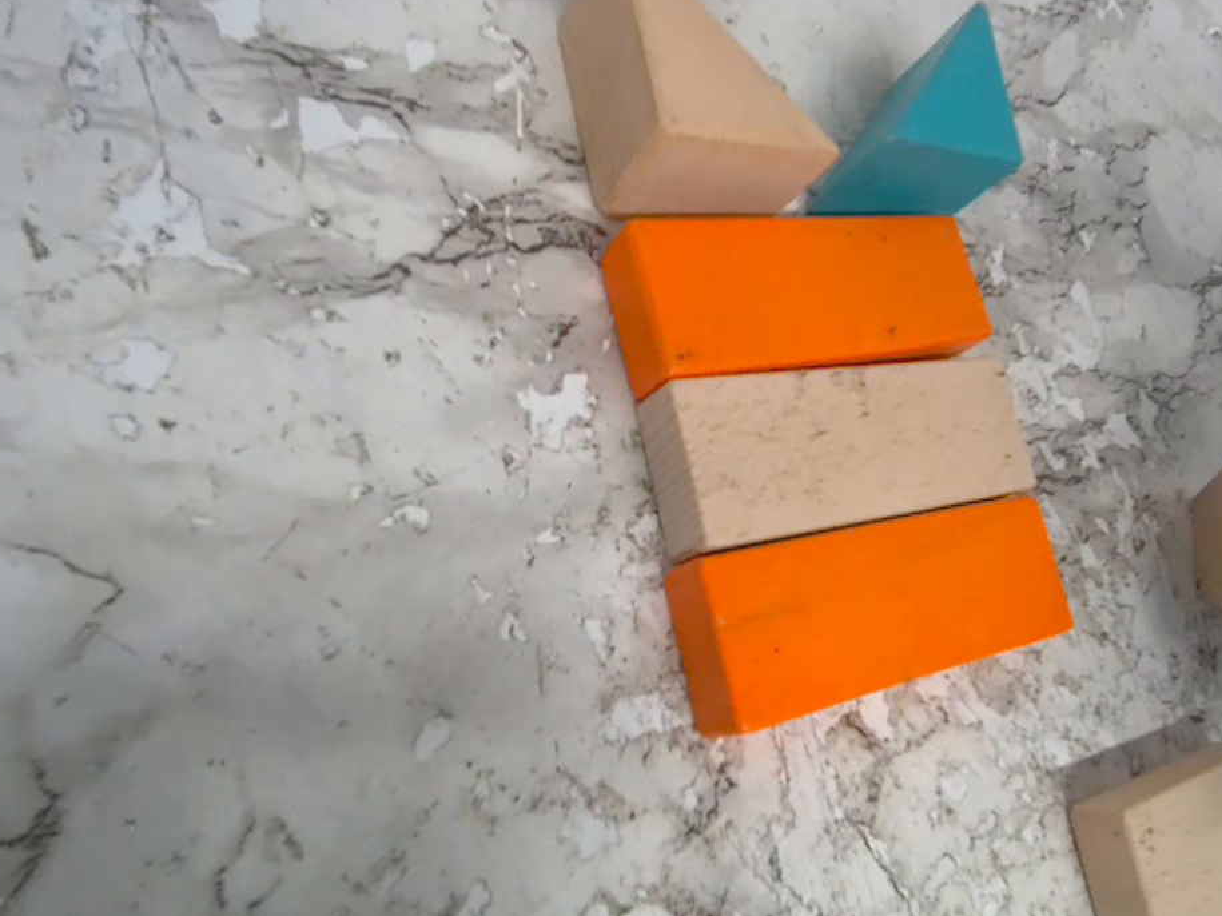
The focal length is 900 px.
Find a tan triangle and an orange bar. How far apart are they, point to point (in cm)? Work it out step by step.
Tan triangle: pixel (695, 131), depth ≈ 15.8 cm
Orange bar: pixel (811, 621), depth ≈ 16.1 cm
Gap across the image ≈ 8.3 cm
Depth gap = 16.1 − 15.8 = 0.3 cm
Total distance = √(gap across the image² + depth gap²) = √(8.3² + 0.3²) = 8.3 cm
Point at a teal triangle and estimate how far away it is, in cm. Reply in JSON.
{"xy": [935, 148], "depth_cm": 18.7}
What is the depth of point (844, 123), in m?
0.219
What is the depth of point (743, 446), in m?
0.164
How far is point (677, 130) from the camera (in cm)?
15.6
